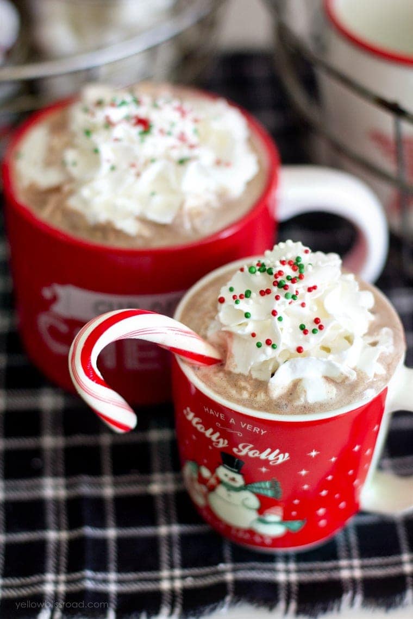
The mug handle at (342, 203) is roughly 1.5 inches across.
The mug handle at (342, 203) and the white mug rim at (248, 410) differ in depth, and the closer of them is the white mug rim.
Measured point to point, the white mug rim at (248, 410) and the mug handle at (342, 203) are 5.3 inches apart.
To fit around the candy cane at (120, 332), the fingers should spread 1.8 inches.
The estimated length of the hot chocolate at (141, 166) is 4.0 inches.
